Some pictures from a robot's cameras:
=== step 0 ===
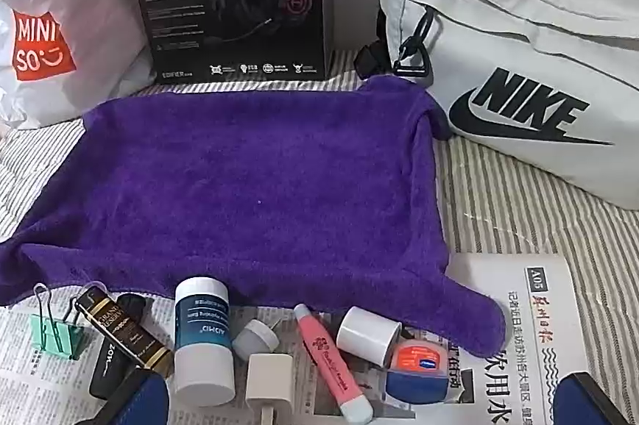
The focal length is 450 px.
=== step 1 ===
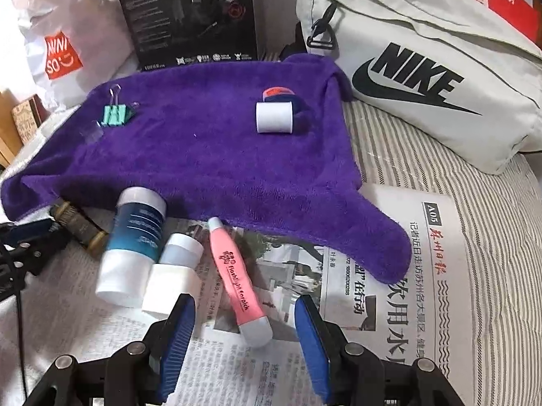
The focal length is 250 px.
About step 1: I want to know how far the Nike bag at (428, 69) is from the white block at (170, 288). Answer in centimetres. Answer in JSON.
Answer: {"value_cm": 28.1}
